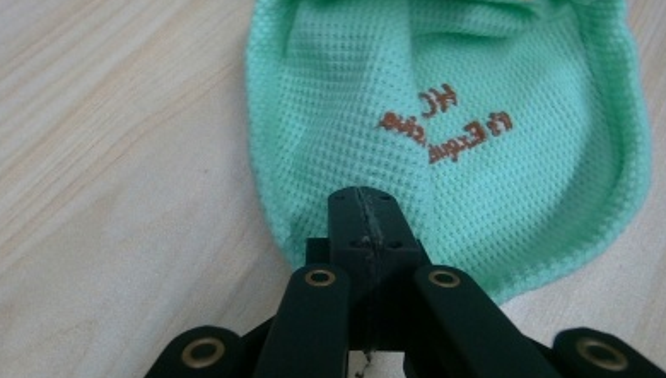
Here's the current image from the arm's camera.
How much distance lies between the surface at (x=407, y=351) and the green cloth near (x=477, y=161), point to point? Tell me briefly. Around 0.055 m.
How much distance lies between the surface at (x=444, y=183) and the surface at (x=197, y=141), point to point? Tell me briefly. Around 0.078 m.
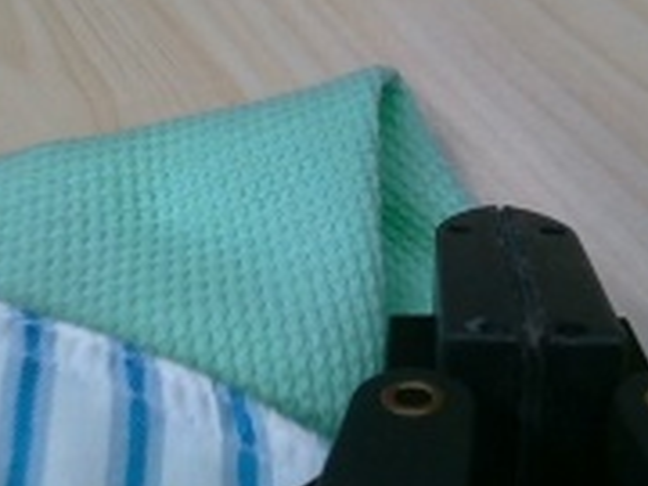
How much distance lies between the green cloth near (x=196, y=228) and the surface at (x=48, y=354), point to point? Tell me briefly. Around 0.027 m.
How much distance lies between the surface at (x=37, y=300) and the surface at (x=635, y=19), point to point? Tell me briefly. Around 0.125 m.
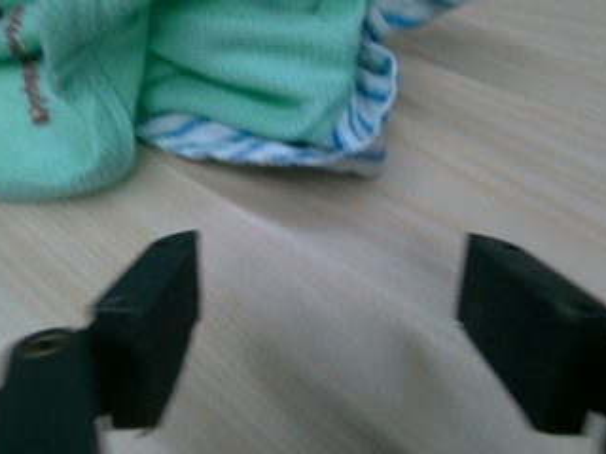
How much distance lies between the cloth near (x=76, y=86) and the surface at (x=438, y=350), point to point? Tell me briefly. Around 0.151 m.
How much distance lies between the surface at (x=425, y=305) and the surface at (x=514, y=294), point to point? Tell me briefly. Around 0.052 m.
